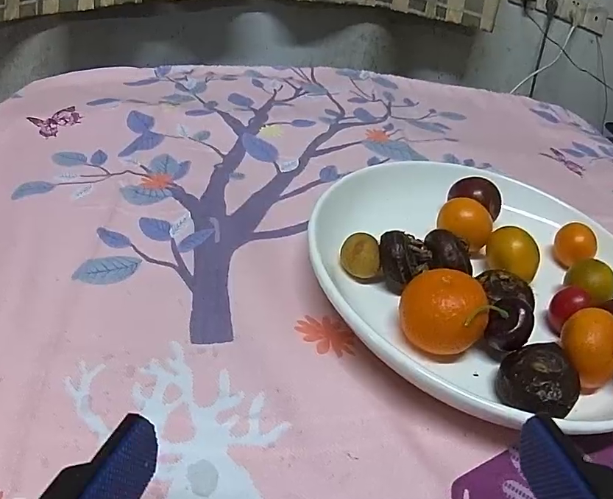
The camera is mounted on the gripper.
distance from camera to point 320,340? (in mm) 229 mm.
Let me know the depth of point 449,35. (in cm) 103.5 cm.
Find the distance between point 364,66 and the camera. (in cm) 107.3 cm.
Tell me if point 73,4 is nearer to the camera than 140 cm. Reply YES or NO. YES.
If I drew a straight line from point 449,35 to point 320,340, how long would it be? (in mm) 1067 mm.
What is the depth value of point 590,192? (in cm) 44.4 cm.
